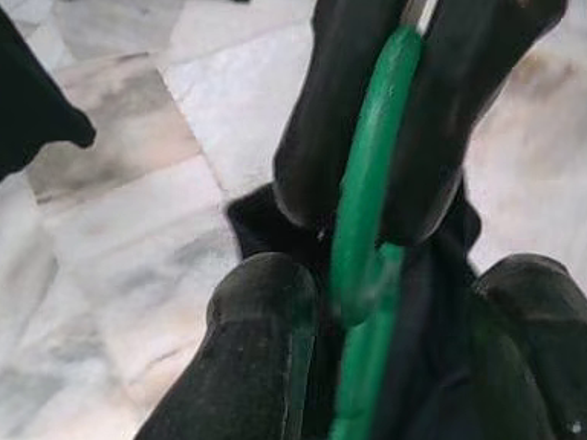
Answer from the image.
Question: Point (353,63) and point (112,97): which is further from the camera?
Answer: Point (112,97), it's more distant.

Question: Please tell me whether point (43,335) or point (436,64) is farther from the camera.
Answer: Point (43,335) is farther.

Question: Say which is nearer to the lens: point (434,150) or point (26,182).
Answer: That's point (434,150).

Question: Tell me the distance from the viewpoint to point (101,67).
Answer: It's roughly 46.8 inches from the lens.

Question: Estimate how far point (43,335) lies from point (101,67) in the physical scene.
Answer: It comes to 20.2 inches.

